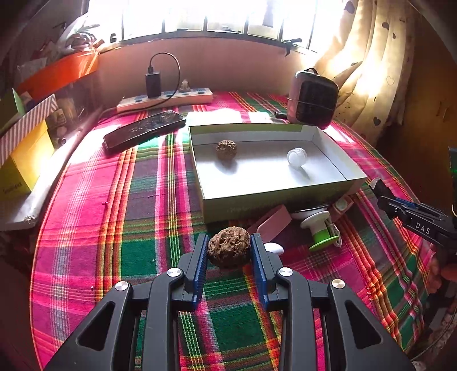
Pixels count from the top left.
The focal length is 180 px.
1. Guess how far the dark phone @ (143, 130) is from the lens. Give it in cm.
27.8
2. Does the small white cap @ (297, 157) surpass 4.3 centimetres in width? True or false?
False.
3. Give me the depth of the small white cap @ (297, 157). Give it in cm.
23.5
4. checking depth order, the power strip @ (190, 97) or the green-edged open box @ (274, 203) nearer the camera?
green-edged open box
